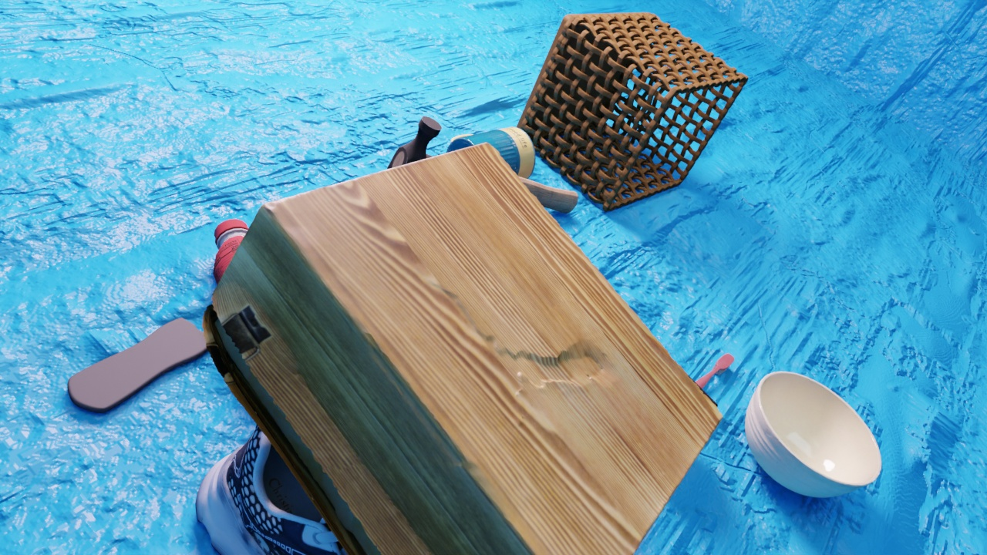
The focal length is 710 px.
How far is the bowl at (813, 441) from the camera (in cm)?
80.0
